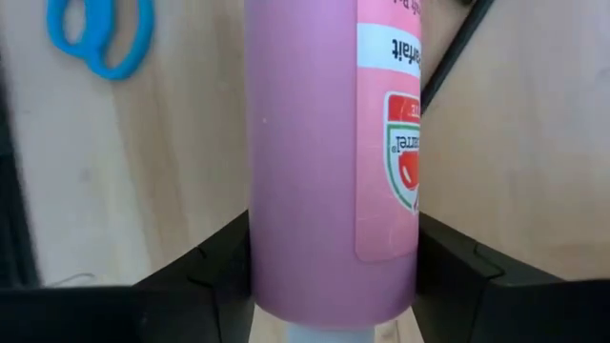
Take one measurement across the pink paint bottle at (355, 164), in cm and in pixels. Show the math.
Real size ~ 4.2 cm
Edges: (250, 164), (417, 164)
Size in pixels = 417 - 250 = 167 px
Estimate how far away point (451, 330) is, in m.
0.076
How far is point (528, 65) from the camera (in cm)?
11.8
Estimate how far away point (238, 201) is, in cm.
14.6
